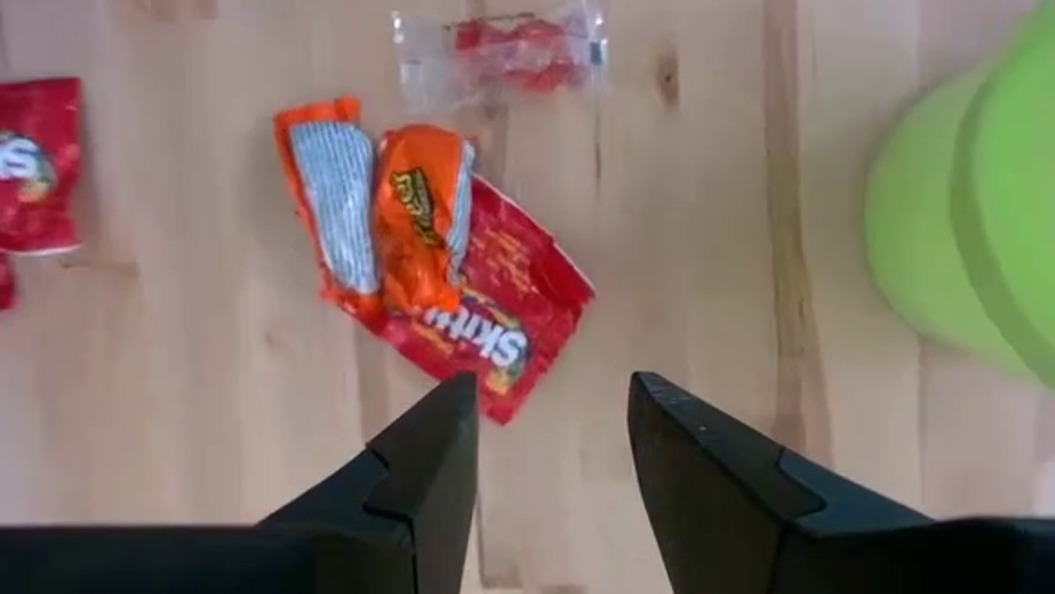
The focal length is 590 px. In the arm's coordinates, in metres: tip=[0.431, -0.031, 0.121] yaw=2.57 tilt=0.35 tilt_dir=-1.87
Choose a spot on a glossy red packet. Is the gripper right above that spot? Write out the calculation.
Glossy red packet: pixel (498, 338)
Spot straight below the gripper: (571, 345)
Offset right in the image ≈ -0.027 m
Offset up in the image ≈ 0.004 m
Image right, in the arm's axes = (cos(yaw), sin(yaw)) = (cos(2.57), sin(2.57)) = (-0.841, 0.541)
Image up, in the arm's axes = (-sin(yaw), cos(yaw)) = (-0.541, -0.841)
Move = offset right · image right + offset up · image up = -0.027 · (-0.841, 0.541) + 0.004 · (-0.541, -0.841) = (0.021, -0.018) m
Target = tip + move = (0.431, -0.031) + (0.021, -0.018) = (0.452, -0.049) m
Length of the move = √(0.021² + (-0.018)²) = 0.028 m
Lined up (within 0.02 m)? 0.028 ≥ 0.02, so no
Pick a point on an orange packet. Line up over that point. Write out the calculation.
Orange packet: pixel (425, 155)
Spot straight below the gripper: (571, 345)
Offset right in the image ≈ -0.052 m
Offset up in the image ≈ 0.070 m
Image right, in the arm's axes = (cos(yaw), sin(yaw)) = (cos(2.57), sin(2.57)) = (-0.841, 0.541)
Image up, in the arm's axes = (-sin(yaw), cos(yaw)) = (-0.541, -0.841)
Move = offset right · image right + offset up · image up = -0.052 · (-0.841, 0.541) + 0.070 · (-0.541, -0.841) = (0.006, -0.087) m
Target = tip + move = (0.431, -0.031) + (0.006, -0.087) = (0.437, -0.118) m
Length of the move = √(0.006² + (-0.087)²) = 0.087 m
Lined up before the move (within 0.02 m)? 0.087 ≥ 0.02, so no
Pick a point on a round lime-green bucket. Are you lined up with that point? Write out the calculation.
Round lime-green bucket: pixel (981, 191)
Spot straight below the gripper: (571, 345)
Offset right in the image ≈ 0.098 m
Offset up in the image ≈ 0.046 m
Image right, in the arm's axes = (cos(yaw), sin(yaw)) = (cos(2.57), sin(2.57)) = (-0.841, 0.541)
Image up, in the arm's axes = (-sin(yaw), cos(yaw)) = (-0.541, -0.841)
Move = offset right · image right + offset up · image up = 0.098 · (-0.841, 0.541) + 0.046 · (-0.541, -0.841) = (-0.107, 0.014) m
Target = tip + move = (0.431, -0.031) + (-0.107, 0.014) = (0.324, -0.017) m
Length of the move = √((-0.107)² + 0.014²) = 0.108 m
Lined up (within 0.02 m)? 0.108 ≥ 0.02, so no
